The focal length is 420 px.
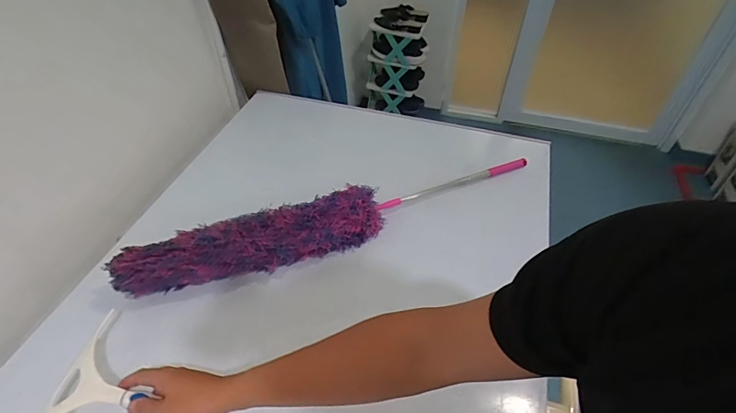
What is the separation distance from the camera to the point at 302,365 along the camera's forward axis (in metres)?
0.467

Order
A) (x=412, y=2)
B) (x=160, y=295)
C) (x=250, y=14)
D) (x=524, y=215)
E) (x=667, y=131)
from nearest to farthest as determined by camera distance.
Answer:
(x=160, y=295), (x=524, y=215), (x=250, y=14), (x=412, y=2), (x=667, y=131)

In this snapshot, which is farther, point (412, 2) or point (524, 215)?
point (412, 2)

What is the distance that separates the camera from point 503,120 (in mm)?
2377

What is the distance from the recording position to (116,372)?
2.067 feet

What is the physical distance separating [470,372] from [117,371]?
21.27 inches

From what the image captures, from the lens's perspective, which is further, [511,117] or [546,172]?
[511,117]

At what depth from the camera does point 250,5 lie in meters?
0.985

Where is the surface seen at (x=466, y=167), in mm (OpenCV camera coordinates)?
(269, -106, 1139)

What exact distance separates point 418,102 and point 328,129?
3.672 ft

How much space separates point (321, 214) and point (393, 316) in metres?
0.339

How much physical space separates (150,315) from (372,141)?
26.67 inches

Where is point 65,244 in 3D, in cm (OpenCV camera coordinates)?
(-60.7, 7.5, 83.6)

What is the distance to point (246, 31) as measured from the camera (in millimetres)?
1044

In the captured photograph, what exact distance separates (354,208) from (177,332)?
35.8 centimetres

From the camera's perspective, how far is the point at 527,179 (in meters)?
0.919

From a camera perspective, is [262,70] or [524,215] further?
[262,70]

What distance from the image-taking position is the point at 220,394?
0.474 meters

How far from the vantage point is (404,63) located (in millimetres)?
1931

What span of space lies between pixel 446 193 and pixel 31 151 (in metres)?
0.796

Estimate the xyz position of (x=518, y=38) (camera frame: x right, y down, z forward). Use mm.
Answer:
(905, -1014, 2512)

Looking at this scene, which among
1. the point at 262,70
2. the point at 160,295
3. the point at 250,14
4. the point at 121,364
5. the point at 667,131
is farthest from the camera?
the point at 667,131

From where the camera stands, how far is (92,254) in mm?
866
